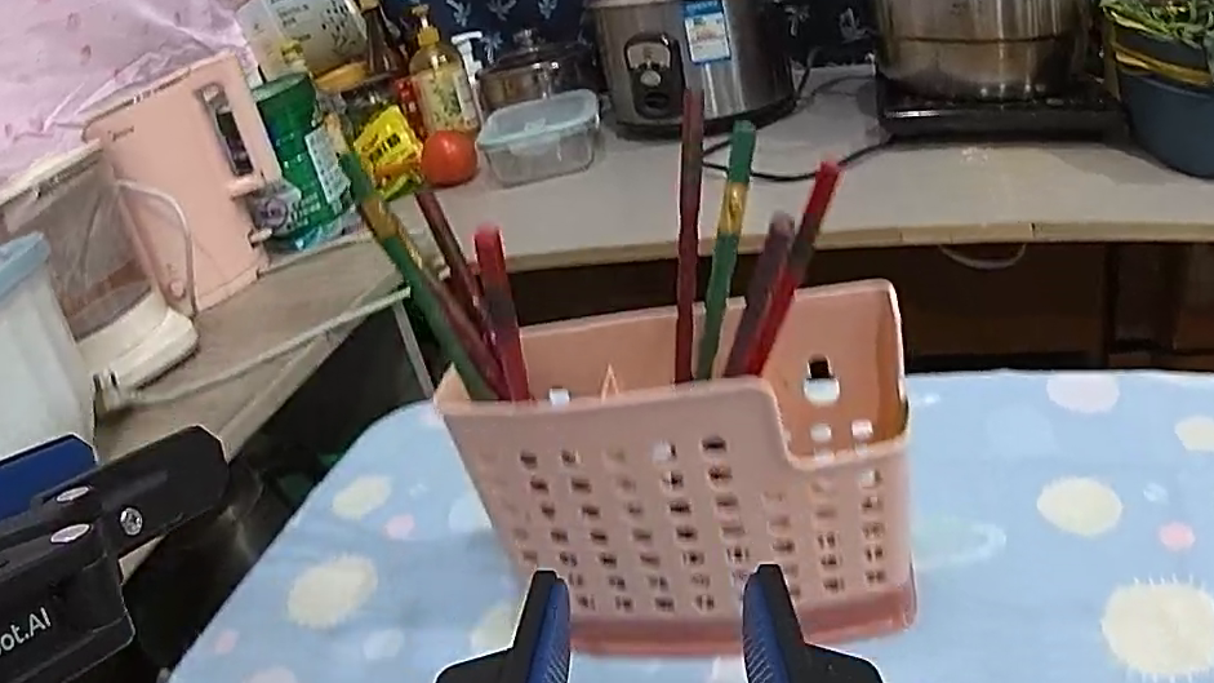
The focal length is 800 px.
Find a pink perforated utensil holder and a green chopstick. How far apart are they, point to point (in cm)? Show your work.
Pink perforated utensil holder: pixel (653, 496), depth ≈ 31.4 cm
Green chopstick: pixel (732, 204), depth ≈ 27.8 cm
Difference across the image ≈ 11.1 cm
Depth difference = 31.4 − 27.8 = 3.6 cm
Total distance = √(difference across the image² + depth difference²) = √(11.1² + 3.6²) = 11.7 cm
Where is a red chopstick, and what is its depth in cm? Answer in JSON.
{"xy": [826, 174], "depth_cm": 25.0}
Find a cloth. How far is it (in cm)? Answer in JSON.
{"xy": [1148, 571], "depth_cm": 33.1}
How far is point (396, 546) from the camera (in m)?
0.476
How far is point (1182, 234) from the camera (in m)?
0.571
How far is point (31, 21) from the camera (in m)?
0.607
